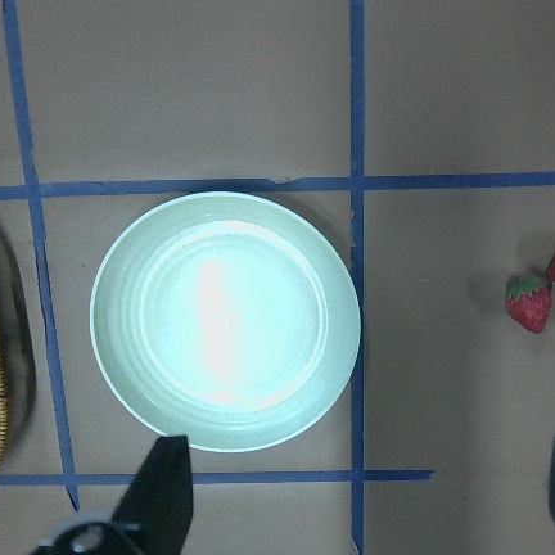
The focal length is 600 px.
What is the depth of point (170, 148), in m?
0.433
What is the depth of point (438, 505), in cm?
50.5
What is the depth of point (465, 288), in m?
0.459
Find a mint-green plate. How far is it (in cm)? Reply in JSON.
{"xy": [226, 307], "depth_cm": 45.6}
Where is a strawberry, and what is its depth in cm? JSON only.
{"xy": [528, 298], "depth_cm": 43.2}
